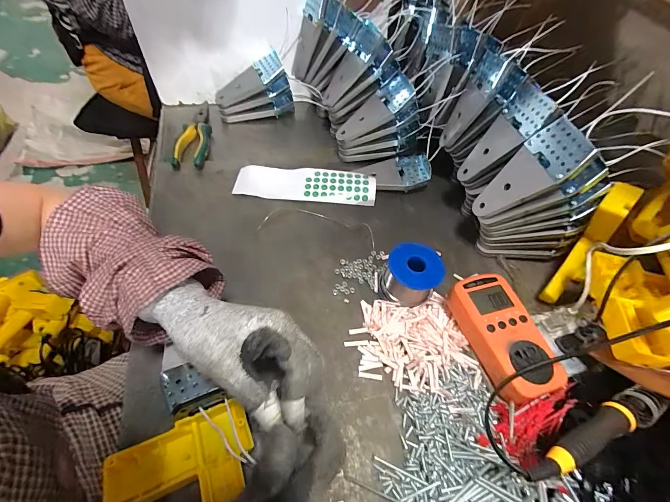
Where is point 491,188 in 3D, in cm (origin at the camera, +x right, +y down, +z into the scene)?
(20.4, -8.2, 40.5)

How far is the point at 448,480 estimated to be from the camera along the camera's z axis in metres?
0.285

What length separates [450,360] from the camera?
341 mm

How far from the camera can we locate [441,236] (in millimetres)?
480

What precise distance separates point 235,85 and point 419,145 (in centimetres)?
35.8

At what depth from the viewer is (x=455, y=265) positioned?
45.8 centimetres

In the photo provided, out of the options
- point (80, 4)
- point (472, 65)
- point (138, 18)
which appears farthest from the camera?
point (80, 4)

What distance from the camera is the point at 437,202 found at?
0.522 metres

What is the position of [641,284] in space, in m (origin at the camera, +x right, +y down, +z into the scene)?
(0.333, 0.036, 0.337)

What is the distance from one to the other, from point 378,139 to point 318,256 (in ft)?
0.778

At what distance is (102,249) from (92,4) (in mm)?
831

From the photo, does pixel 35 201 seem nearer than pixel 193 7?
Yes

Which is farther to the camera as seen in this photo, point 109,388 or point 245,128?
point 245,128

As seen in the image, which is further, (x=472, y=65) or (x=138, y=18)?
(x=138, y=18)

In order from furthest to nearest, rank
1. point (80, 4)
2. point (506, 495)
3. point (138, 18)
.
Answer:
point (80, 4), point (138, 18), point (506, 495)

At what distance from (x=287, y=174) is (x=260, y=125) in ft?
0.555

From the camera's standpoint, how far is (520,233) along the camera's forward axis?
16.55 inches

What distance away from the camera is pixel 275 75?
0.548 metres

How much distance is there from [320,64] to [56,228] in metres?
0.468

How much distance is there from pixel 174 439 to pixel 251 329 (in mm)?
156

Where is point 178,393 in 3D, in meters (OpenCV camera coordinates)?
(-0.147, 0.134, 0.293)

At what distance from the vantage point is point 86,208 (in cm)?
30.1

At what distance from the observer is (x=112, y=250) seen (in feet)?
0.964
